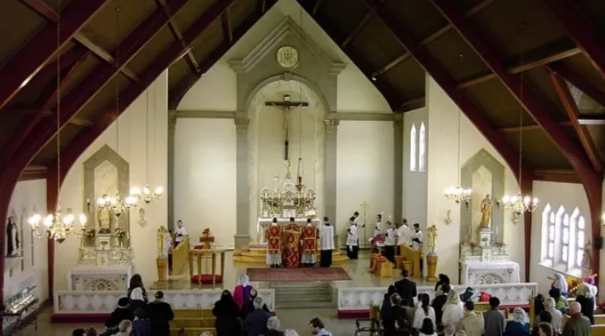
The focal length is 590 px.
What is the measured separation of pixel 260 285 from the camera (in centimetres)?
1770

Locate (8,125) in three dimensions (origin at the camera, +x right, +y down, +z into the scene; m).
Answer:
(-6.70, -0.96, 13.41)

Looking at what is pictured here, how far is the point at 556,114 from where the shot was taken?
15.8m

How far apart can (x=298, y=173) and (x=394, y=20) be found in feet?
30.2

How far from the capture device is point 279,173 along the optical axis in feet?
82.5

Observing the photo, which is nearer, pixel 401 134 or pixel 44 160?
pixel 44 160

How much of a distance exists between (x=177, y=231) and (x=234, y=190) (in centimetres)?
322

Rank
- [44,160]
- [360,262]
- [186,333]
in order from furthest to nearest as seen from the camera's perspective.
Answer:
1. [360,262]
2. [44,160]
3. [186,333]

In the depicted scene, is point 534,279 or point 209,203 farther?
point 209,203

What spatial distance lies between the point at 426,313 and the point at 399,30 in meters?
10.0

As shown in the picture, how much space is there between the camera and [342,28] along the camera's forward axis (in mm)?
22672

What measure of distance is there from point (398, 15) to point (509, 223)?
7.87 metres

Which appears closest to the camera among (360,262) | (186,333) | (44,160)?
(186,333)

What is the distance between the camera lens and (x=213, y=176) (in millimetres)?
23359

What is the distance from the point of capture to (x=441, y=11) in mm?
14578

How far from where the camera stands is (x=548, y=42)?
13.3m

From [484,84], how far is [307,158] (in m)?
9.70

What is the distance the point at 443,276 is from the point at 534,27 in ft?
19.5

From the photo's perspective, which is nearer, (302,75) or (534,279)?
(534,279)

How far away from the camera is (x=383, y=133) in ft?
79.4

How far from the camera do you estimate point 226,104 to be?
23.3m

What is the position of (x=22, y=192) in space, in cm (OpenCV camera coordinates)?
(-754, 66, 1586)

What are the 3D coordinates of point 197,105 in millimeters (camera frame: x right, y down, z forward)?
(-4150, -2469, 23156)
